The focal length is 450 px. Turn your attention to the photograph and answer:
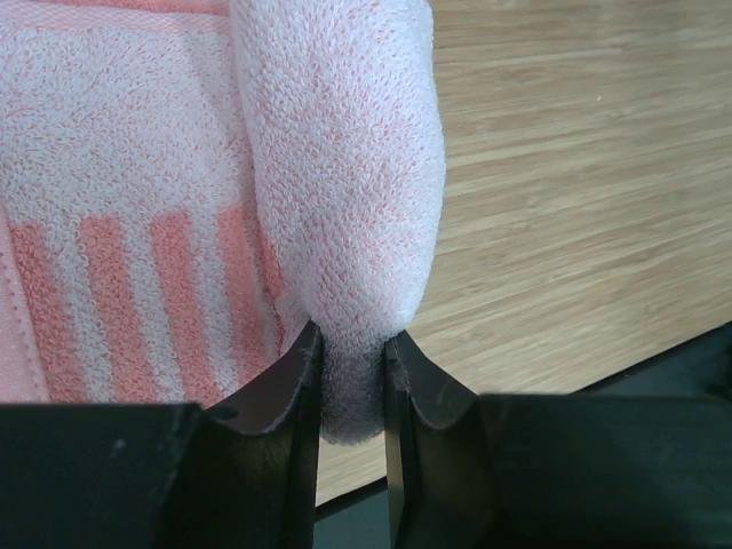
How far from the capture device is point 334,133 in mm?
123

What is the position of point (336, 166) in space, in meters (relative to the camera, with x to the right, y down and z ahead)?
(-0.008, -0.031, 0.125)

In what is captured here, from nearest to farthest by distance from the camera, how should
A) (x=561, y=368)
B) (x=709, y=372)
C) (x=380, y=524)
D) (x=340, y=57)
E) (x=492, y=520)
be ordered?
(x=492, y=520), (x=340, y=57), (x=380, y=524), (x=561, y=368), (x=709, y=372)

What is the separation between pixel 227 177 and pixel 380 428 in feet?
0.304

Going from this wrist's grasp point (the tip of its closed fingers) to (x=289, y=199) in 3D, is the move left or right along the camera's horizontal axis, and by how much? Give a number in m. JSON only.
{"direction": "left", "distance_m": 0.019}

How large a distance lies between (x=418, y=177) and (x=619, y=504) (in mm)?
107

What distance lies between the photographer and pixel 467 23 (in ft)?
0.553

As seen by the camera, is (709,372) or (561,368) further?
(709,372)

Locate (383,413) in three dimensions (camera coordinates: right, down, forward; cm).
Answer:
(0.5, 4.2, 14.0)

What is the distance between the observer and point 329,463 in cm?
18.7

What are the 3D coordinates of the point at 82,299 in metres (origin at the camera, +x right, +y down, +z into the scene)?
(-0.087, 0.007, 0.137)

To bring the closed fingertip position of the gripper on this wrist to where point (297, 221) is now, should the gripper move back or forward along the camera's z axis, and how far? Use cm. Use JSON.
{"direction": "back", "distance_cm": 1.8}

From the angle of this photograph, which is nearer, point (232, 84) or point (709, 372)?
point (232, 84)

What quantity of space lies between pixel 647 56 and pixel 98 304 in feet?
0.827

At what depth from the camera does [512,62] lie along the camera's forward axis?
180 millimetres

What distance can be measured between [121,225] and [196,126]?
0.125 ft

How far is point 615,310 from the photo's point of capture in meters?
0.238

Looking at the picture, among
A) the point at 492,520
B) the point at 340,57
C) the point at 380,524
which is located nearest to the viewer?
the point at 492,520

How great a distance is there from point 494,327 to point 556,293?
38mm

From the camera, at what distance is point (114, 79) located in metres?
0.128

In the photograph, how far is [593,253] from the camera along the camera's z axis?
0.727 ft

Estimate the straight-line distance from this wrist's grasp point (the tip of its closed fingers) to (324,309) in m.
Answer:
0.024

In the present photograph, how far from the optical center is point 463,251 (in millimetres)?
191

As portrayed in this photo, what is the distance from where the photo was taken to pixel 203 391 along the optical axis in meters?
0.157

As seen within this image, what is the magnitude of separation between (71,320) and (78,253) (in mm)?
21

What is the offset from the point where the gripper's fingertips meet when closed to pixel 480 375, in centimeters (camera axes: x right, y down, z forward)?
(5.7, 2.8, 6.1)

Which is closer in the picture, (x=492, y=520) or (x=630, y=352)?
(x=492, y=520)
